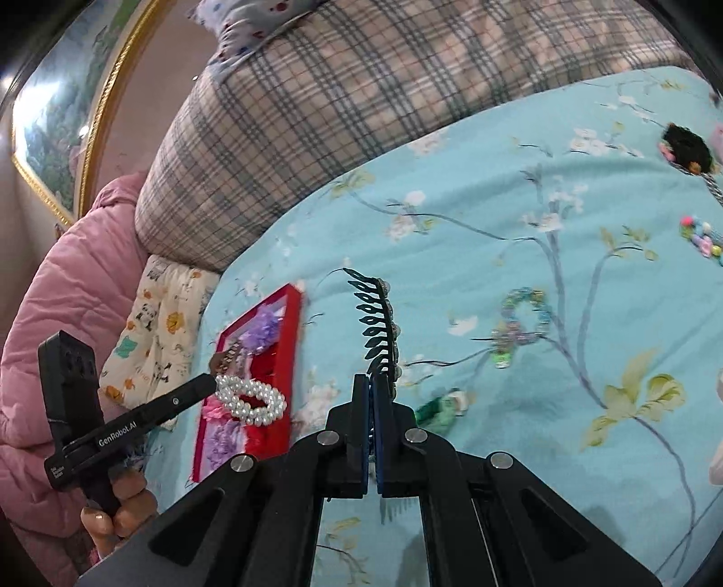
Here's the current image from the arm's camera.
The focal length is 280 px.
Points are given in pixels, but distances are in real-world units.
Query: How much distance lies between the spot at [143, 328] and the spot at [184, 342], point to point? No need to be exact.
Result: 130 millimeters
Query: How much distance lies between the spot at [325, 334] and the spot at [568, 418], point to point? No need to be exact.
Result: 269 millimeters
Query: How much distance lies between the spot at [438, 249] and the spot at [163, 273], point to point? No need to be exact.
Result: 725 millimeters
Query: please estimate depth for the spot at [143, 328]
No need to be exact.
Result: 548 millimeters
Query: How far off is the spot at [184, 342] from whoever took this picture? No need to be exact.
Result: 596 millimeters
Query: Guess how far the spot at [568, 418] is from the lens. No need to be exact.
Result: 126 millimeters
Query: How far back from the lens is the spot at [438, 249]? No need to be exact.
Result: 288 millimeters
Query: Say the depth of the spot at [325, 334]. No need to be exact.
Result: 330 millimeters
